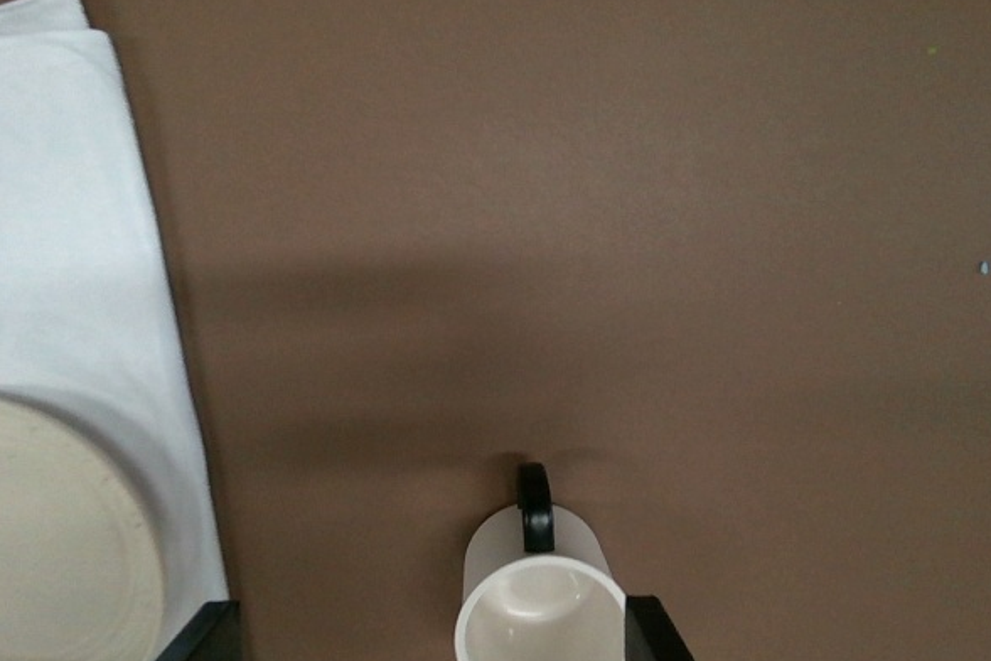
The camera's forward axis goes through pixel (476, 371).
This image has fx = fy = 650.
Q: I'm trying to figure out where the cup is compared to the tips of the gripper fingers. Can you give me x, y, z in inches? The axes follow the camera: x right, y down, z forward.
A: [2.1, 4.1, 10.2]
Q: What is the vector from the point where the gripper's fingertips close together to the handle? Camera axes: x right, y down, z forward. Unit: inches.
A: [1.6, 0.2, 7.4]
